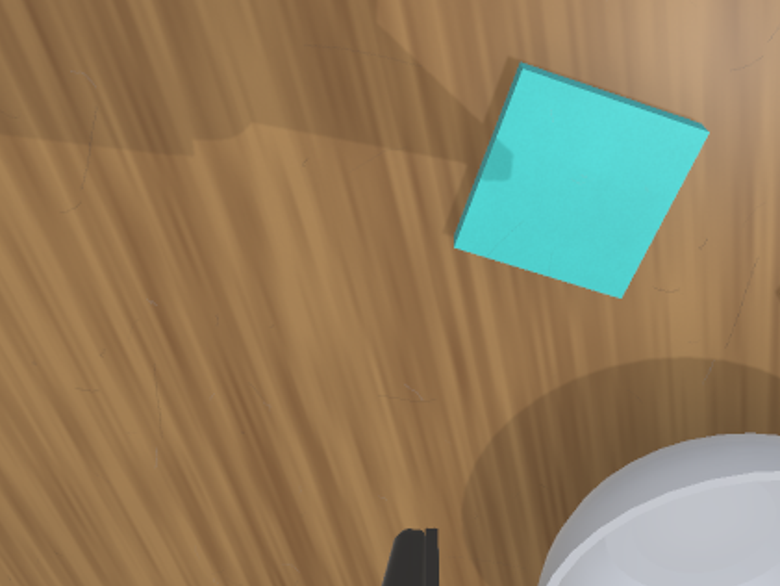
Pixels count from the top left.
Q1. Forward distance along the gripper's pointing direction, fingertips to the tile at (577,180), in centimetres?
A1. 11.1cm

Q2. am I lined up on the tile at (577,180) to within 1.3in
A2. yes

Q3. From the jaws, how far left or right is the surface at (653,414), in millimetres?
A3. right: 40mm

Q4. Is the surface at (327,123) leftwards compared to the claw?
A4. yes

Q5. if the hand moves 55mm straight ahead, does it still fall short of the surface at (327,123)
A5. yes

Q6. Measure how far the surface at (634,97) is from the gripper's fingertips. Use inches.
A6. 4.9in

